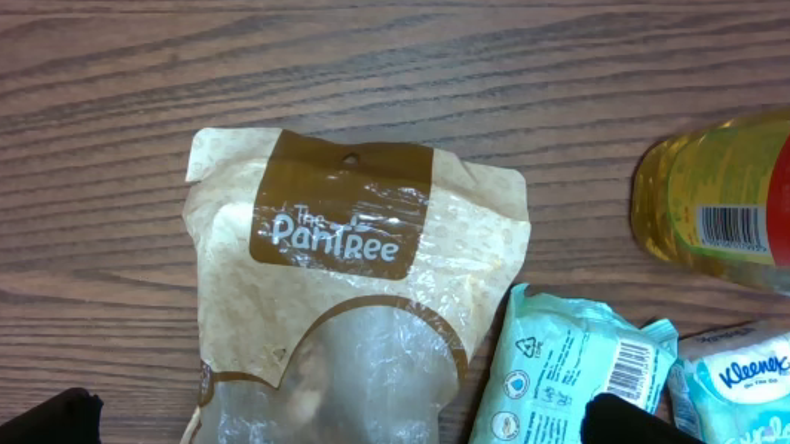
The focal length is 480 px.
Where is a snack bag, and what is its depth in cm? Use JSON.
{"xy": [363, 239], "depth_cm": 20.1}
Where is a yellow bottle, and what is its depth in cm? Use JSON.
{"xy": [732, 195], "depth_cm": 16.4}
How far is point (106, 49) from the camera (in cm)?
22.3
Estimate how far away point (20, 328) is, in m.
0.235
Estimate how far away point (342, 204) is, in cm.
19.7
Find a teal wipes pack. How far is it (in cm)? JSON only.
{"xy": [573, 354], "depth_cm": 21.2}
